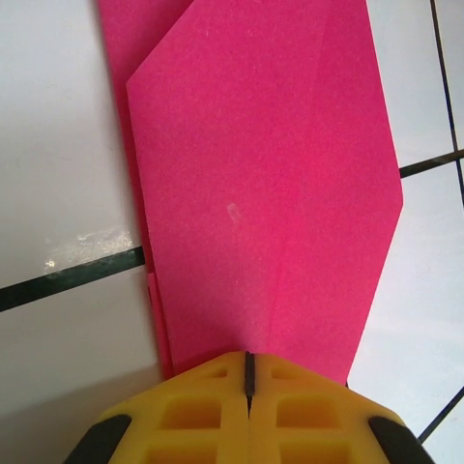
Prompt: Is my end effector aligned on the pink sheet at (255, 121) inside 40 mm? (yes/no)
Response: no

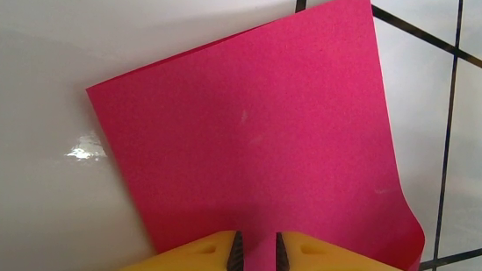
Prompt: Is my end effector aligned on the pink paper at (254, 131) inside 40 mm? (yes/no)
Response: yes

